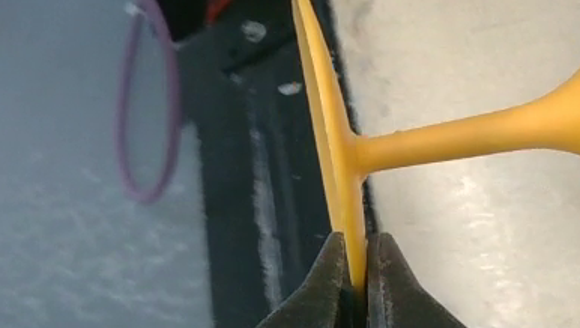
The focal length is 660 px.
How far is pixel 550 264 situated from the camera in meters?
0.28

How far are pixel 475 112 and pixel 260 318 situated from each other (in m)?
0.16

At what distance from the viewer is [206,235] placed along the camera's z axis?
40.6cm

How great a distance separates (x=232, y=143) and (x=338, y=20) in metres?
0.10

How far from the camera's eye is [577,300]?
0.26m

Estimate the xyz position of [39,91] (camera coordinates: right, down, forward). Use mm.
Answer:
(-214, -63, 593)

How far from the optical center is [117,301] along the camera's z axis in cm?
43.9

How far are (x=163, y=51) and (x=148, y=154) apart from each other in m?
0.07

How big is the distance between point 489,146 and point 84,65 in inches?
18.74

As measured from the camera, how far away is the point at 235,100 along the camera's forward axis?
42.8cm

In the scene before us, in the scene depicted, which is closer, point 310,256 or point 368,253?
point 368,253

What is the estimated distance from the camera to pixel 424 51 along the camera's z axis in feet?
1.17

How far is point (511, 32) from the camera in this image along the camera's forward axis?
1.062 feet

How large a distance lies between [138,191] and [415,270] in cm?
21.9

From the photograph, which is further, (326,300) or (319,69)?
(319,69)

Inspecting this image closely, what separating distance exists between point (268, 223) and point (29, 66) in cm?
34.6

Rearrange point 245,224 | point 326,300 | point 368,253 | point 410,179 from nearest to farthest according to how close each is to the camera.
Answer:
point 326,300 < point 368,253 < point 410,179 < point 245,224

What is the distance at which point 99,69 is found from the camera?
1.776 feet

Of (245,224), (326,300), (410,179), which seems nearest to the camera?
(326,300)

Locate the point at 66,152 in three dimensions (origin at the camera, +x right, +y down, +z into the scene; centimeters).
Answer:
(-17.3, -0.8, 53.4)

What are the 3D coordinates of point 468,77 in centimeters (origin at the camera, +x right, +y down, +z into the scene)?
(9.3, -4.5, 33.2)

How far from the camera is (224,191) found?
0.41 m

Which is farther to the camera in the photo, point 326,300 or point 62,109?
point 62,109
